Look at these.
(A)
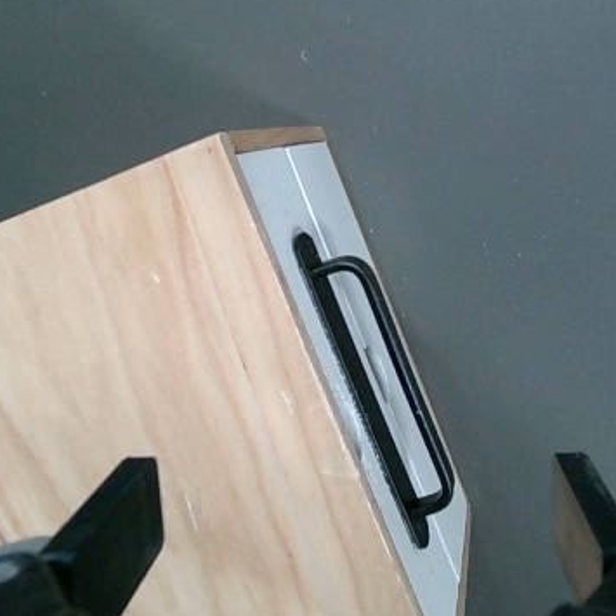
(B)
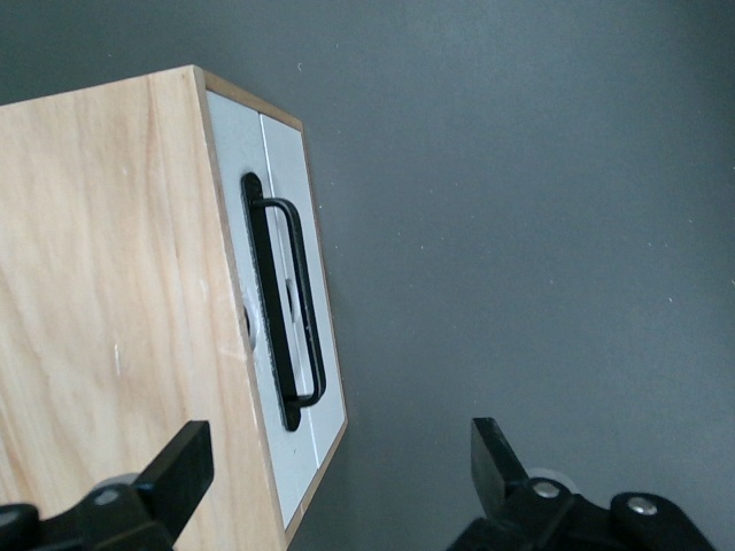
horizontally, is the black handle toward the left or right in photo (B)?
left
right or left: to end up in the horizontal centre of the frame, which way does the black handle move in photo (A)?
left
